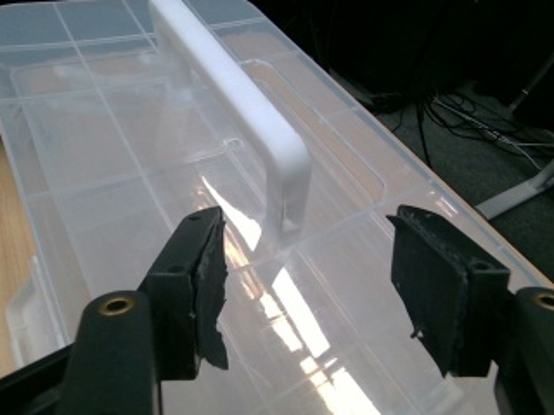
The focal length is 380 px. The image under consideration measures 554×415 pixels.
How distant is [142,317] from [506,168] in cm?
183.3

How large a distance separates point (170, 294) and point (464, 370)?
0.060 meters

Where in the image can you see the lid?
(103, 163)

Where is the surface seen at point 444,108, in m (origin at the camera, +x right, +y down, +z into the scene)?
(0.800, -0.477, 1.795)

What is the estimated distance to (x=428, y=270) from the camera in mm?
83

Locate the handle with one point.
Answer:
(232,95)

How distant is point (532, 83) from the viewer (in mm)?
1754

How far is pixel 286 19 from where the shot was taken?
1.307 m

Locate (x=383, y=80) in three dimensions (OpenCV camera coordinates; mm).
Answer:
(456, -545, 1607)

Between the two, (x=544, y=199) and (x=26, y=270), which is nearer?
(x=26, y=270)

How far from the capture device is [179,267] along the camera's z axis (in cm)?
7.3

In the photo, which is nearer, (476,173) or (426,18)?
(426,18)

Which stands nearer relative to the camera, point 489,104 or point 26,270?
point 26,270

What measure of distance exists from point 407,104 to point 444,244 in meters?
1.788

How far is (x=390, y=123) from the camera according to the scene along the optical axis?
1645 mm

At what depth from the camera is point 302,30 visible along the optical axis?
1369mm

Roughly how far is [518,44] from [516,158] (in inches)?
21.73

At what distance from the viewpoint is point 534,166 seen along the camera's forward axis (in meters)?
1.629

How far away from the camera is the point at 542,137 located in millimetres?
1771
